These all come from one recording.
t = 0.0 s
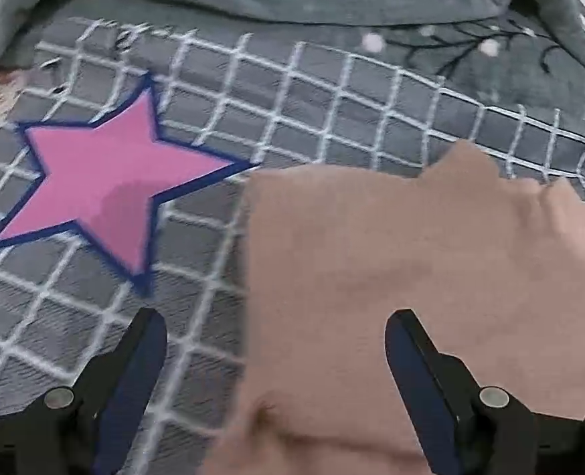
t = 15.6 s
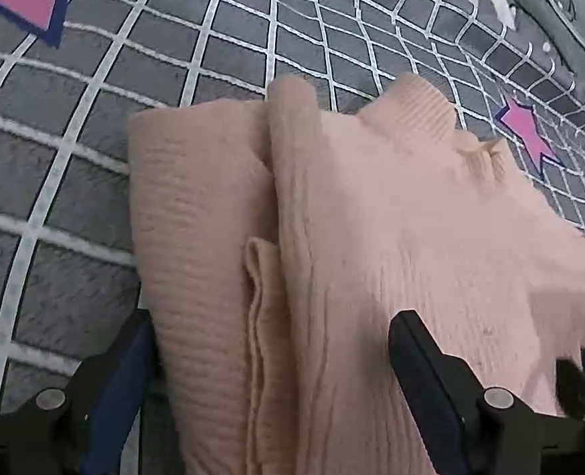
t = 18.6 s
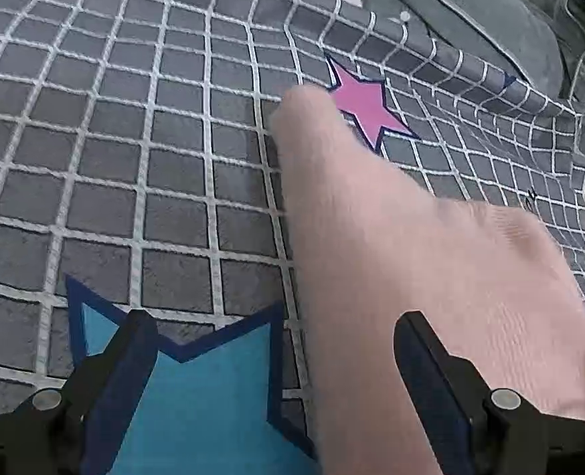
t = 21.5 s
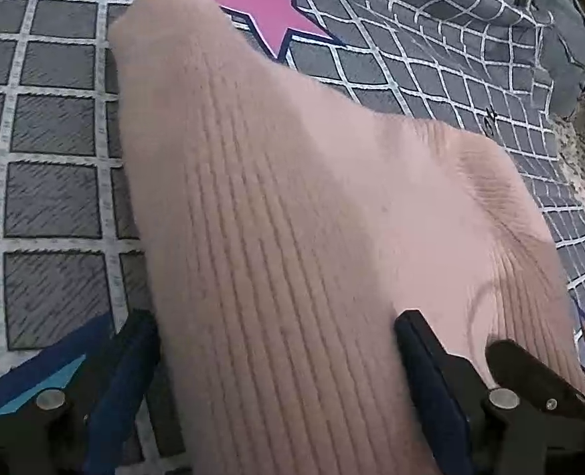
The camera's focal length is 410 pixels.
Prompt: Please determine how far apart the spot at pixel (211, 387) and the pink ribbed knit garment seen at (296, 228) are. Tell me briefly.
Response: 0.047 m or so.

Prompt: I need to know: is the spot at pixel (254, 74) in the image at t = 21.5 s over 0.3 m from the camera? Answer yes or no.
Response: No

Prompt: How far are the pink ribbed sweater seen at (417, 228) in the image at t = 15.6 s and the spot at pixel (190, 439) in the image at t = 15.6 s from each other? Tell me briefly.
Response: Somewhere around 0.115 m.

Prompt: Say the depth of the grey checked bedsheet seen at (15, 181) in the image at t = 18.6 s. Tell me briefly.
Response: Depth: 0.187 m.

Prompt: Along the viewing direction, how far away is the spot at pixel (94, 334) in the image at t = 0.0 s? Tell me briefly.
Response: 0.180 m, roughly.

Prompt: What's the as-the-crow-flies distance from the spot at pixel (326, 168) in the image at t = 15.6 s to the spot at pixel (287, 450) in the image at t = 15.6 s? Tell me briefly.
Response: The distance is about 0.090 m.

